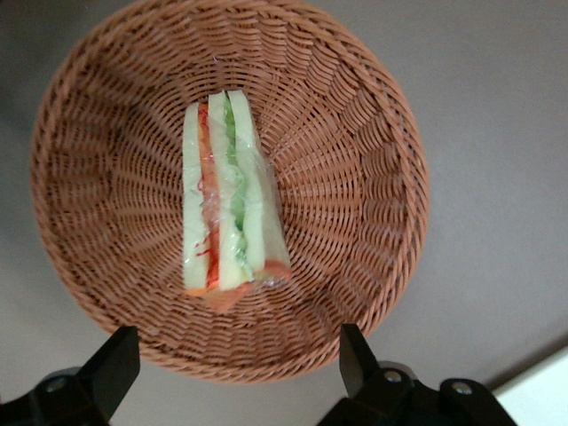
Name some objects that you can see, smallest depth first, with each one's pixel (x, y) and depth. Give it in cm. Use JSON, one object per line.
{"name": "wrapped sandwich", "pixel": [234, 244], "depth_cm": 18.3}
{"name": "brown wicker basket", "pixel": [341, 138], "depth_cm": 27.5}

